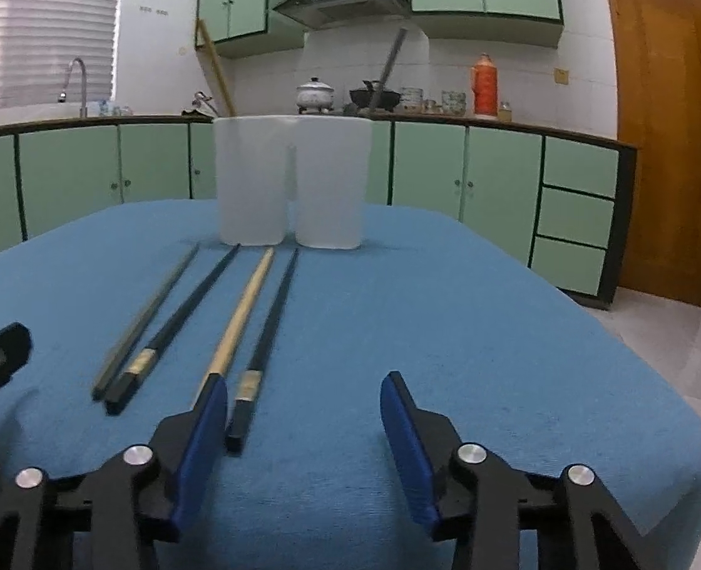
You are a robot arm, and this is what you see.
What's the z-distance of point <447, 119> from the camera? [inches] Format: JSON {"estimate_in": 66}
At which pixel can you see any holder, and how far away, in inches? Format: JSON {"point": [253, 181], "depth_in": 13}
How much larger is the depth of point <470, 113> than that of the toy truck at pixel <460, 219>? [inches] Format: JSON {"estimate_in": null}
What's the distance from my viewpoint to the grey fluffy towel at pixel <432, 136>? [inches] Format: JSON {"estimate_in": null}
